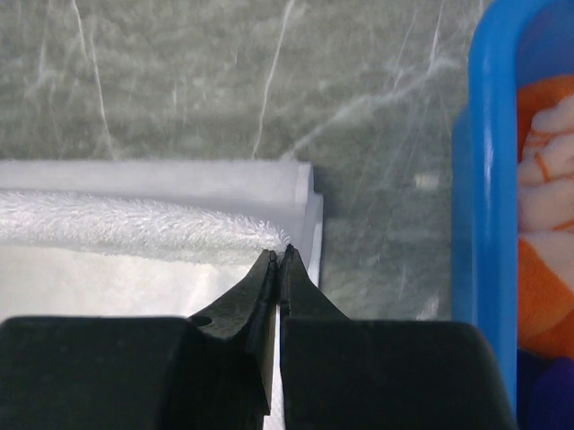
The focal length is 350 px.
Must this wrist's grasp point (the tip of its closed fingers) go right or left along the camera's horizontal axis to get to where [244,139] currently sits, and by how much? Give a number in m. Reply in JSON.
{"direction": "left", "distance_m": 0.034}

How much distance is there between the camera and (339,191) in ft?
0.92

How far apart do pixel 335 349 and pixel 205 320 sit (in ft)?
0.16

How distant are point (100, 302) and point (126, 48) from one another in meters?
0.21

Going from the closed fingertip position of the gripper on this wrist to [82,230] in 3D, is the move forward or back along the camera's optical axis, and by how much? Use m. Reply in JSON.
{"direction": "forward", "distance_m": 0.047}

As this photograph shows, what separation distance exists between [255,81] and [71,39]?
16.2 centimetres

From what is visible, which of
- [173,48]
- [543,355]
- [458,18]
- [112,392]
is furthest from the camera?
[173,48]

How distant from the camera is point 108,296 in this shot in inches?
11.41

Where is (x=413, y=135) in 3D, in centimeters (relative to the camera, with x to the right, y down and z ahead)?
(9.2, -6.0, 27.2)

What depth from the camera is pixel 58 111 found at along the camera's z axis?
29.8cm

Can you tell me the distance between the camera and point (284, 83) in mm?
279

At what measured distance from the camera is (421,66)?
0.27m

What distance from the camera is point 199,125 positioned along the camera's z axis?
28.7 centimetres

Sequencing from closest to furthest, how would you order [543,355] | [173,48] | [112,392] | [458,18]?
[112,392] < [543,355] < [458,18] < [173,48]

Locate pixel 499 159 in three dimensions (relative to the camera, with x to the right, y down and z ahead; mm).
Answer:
(87, -22, 148)

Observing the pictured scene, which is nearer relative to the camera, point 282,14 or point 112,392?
point 112,392

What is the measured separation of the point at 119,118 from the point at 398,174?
0.23 m

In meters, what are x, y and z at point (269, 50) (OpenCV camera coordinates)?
(-0.019, -0.129, 0.279)

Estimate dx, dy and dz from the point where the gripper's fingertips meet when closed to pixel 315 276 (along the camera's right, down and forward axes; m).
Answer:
(0.022, 0.031, 0.126)

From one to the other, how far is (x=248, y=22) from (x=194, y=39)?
47 mm

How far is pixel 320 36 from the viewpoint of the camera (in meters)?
0.28

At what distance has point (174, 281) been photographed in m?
0.28

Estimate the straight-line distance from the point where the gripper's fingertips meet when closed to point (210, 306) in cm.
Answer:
6.6

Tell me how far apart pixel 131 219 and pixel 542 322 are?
243 millimetres

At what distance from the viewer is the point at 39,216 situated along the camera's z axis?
0.20m

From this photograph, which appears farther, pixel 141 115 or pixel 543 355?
pixel 141 115

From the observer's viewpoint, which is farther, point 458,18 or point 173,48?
point 173,48
